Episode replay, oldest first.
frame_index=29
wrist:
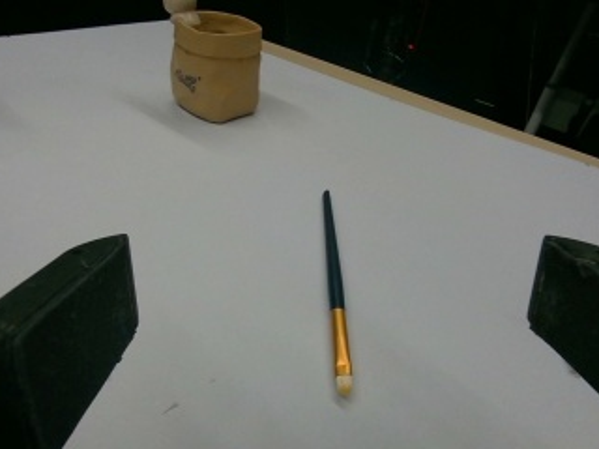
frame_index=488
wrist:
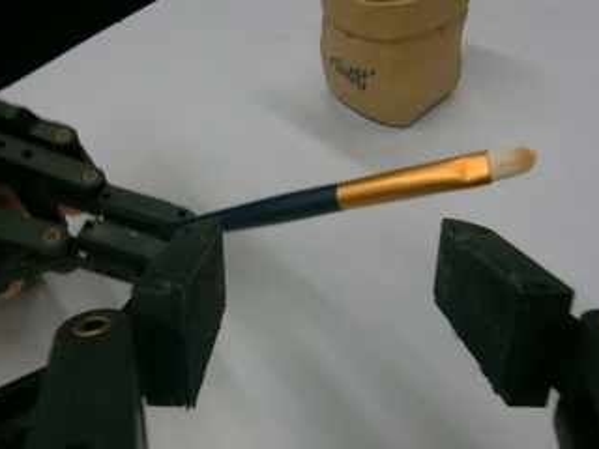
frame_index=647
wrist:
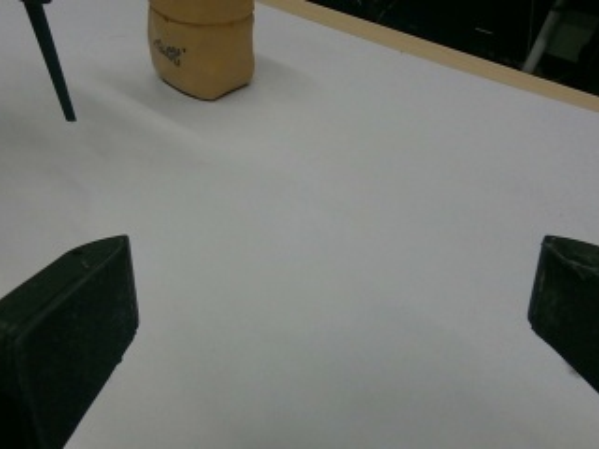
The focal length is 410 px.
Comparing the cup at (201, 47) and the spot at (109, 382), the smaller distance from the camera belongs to the spot at (109, 382).
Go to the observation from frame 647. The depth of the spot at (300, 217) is 9.1 inches.
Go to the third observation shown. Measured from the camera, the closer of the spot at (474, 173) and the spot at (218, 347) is the spot at (218, 347).
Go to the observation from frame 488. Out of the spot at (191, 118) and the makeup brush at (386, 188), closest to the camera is the makeup brush at (386, 188).
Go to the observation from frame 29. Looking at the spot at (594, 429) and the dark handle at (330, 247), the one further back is the dark handle at (330, 247).
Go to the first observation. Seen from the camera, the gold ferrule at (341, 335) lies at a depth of 7.3 inches.
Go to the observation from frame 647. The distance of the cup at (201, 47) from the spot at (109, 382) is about 8.8 inches.
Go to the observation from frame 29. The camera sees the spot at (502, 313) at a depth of 8.5 inches.
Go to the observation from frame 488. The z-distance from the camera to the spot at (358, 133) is 9.8 inches.
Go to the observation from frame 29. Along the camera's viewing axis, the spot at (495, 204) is 11.9 inches out.
